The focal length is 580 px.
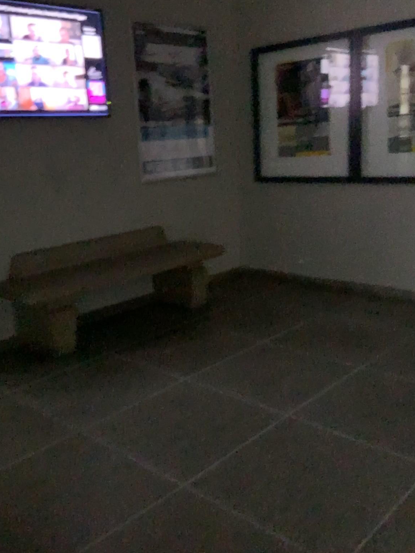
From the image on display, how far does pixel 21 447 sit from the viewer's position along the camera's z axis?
2.58m

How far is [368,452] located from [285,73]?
10.8ft

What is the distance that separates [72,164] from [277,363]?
1999 mm

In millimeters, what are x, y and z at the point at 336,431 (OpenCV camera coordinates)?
(565, 677, 2582)

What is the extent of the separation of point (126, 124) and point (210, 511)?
10.1 feet

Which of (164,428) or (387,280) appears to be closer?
(164,428)

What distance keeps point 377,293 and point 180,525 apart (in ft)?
9.70

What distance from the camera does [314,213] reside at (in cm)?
480

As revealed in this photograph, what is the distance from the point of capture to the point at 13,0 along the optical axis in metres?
3.50

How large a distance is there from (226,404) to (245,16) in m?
3.35

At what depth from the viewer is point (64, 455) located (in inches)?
98.5

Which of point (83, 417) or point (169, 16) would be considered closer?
point (83, 417)

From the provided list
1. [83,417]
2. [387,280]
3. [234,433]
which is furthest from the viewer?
[387,280]

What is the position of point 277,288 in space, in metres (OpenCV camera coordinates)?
(0.58, 0.10, 4.81)

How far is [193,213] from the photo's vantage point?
4.96 metres

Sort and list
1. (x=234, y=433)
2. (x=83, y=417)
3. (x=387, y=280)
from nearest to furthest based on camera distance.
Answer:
1. (x=234, y=433)
2. (x=83, y=417)
3. (x=387, y=280)

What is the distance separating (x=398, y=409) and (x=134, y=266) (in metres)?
2.00

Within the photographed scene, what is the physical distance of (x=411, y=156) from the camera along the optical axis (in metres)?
4.14

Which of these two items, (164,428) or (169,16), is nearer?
(164,428)

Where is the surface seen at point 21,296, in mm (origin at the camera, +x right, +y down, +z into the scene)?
(-1121, 121, 3480)

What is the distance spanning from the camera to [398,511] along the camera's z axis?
2045 millimetres

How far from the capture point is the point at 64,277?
373 centimetres

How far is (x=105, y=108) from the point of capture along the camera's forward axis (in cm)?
415
